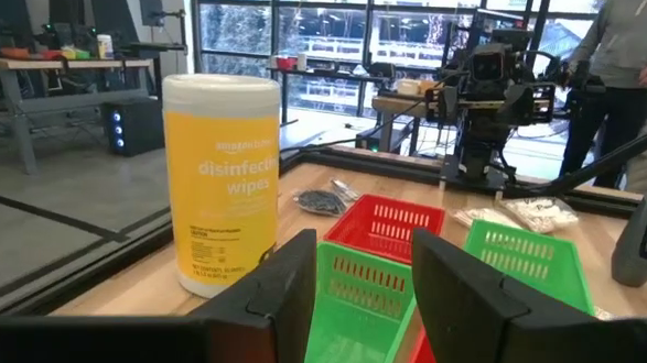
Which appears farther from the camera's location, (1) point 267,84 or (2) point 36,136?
(2) point 36,136

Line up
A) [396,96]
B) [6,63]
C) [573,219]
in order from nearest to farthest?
[573,219] → [396,96] → [6,63]

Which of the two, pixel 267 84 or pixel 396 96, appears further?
pixel 396 96

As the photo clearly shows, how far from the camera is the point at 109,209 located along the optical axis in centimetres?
248.0

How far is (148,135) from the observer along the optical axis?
3.70 meters

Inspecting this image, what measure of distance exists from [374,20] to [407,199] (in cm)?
410.1

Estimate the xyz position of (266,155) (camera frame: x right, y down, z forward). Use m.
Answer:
(-0.053, -0.024, 0.333)

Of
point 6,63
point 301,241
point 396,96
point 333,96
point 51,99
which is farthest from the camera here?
point 333,96

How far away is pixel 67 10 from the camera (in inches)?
139.20

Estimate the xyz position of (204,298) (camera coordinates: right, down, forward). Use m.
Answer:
(-0.121, 0.120, 0.368)

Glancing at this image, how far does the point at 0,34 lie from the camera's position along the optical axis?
2865 millimetres

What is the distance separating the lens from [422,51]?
4062mm

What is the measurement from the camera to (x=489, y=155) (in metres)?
0.68

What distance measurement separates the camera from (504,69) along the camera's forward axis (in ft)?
1.72

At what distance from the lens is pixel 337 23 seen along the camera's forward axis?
4.41 metres

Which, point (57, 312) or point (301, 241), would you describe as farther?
point (57, 312)

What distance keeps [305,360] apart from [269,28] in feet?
16.69

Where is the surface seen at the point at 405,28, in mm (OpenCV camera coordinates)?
(948, -1781, 4091)

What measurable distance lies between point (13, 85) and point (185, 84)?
350.3 centimetres

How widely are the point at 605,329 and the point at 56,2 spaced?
15.443ft

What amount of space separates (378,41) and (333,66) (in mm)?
653

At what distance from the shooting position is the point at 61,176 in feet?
9.81

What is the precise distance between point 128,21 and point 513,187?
14.824 ft
